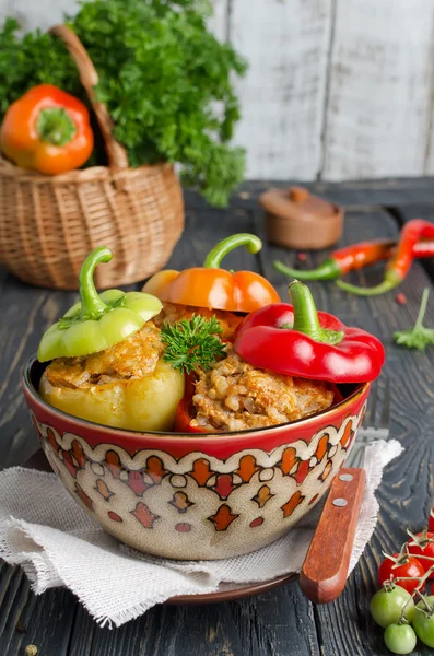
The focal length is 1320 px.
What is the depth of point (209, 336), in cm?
67.1
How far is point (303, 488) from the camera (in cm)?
65.0
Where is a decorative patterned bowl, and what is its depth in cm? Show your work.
Position in the image: (197, 476)
Edge pixels: (56, 472), (331, 479)
Size in pixels = √((331 − 56)² + (479 − 472)²) = 275 px
True size ≈ 13.3 cm
Distance = focal length × true size ÷ size in pixels = 1320 × 13.3 ÷ 275 = 63.8 cm
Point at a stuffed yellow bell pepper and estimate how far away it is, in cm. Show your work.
Position in the image: (110, 359)
Edge pixels: (80, 271), (141, 429)
Size in pixels = √((141 − 80)² + (429 − 271)²) = 169 px
True size ≈ 8.4 cm
Distance = focal length × true size ÷ size in pixels = 1320 × 8.4 ÷ 169 = 65.6 cm
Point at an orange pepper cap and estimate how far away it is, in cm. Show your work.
Position in the image: (215, 282)
Edge pixels: (143, 288), (267, 280)
Size in pixels = √((267 − 143)² + (288 − 280)²) = 124 px
True size ≈ 6.7 cm
Distance = focal length × true size ÷ size in pixels = 1320 × 6.7 ÷ 124 = 71.3 cm
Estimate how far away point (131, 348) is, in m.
0.661
